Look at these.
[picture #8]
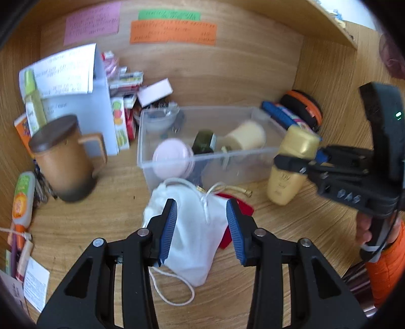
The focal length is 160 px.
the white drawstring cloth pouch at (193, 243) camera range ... 5.2 in
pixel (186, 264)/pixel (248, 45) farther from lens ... pixel (248, 45)
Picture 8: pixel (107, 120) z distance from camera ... 9.4 in
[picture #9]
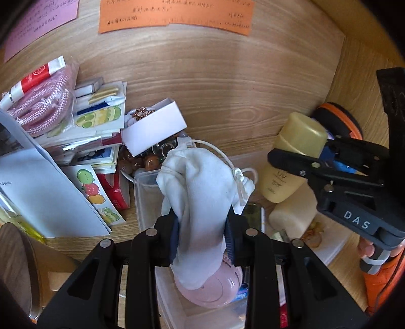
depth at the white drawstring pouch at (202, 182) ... 3.6 in
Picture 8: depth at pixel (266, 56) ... 14.0 in
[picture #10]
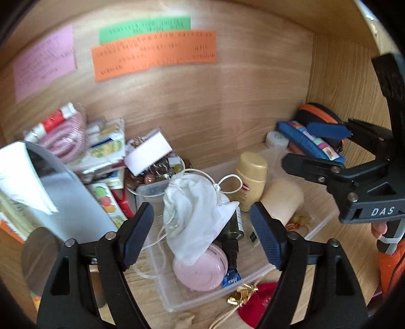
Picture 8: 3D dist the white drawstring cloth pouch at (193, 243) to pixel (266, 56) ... 19.6 in
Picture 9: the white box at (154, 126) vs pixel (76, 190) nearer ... pixel (76, 190)
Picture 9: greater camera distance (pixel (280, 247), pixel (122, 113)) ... pixel (122, 113)
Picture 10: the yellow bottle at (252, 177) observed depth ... 7.6 in
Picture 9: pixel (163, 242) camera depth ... 2.9 in
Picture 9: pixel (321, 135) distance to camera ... 3.8 in
